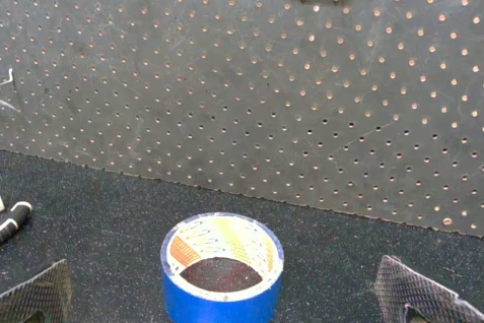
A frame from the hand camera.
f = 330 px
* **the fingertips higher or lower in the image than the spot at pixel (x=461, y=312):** Higher
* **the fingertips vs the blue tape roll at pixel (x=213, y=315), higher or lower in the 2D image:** Higher
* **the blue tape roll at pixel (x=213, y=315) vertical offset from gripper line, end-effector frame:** Down by 4.8 inches
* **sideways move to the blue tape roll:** Left by 0.4 inches
